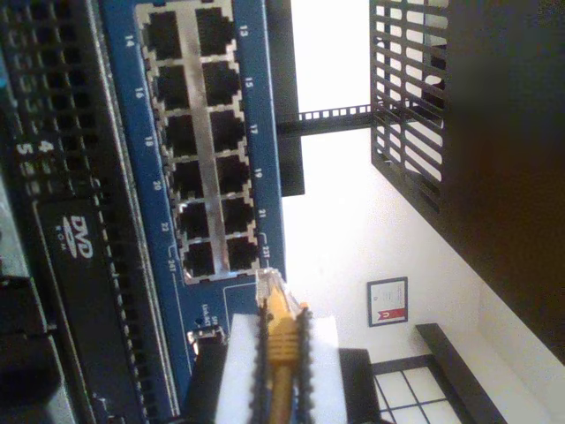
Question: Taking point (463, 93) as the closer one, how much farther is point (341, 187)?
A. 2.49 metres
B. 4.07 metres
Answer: A. 2.49 metres

